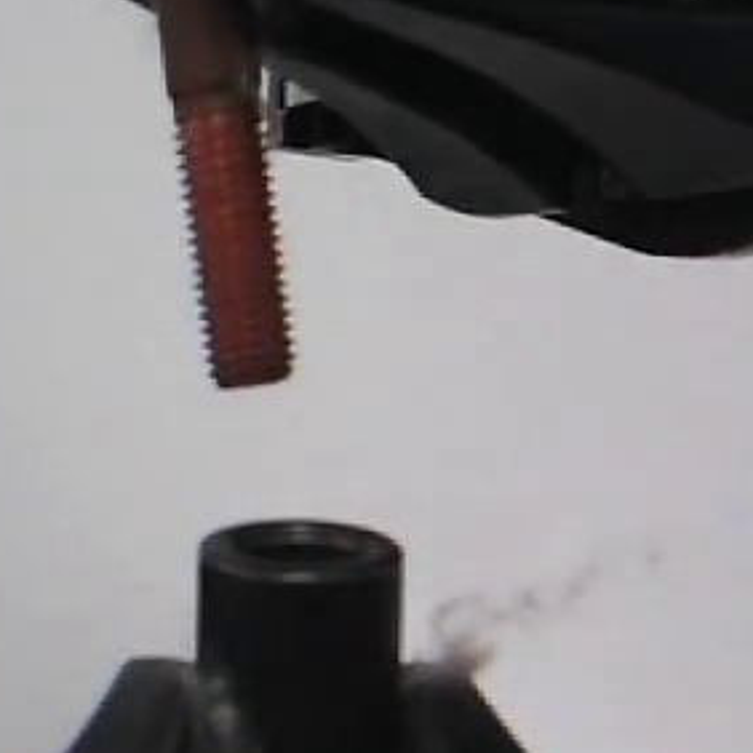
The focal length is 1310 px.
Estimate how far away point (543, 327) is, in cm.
69.6
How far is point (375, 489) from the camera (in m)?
0.772
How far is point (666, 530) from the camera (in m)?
0.708
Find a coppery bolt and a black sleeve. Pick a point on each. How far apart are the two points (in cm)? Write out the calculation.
Coppery bolt: at (238, 249), depth: about 12.6 cm
Black sleeve: at (303, 612), depth: about 10.1 cm
Gap across the image: about 3.1 cm
Depth gap = 12.6 - 10.1 = 2.5 cm
Distance = sqrt(gap across the image^2 + depth gap^2) = sqrt(3.1^2 + 2.5^2) = 4.0 cm
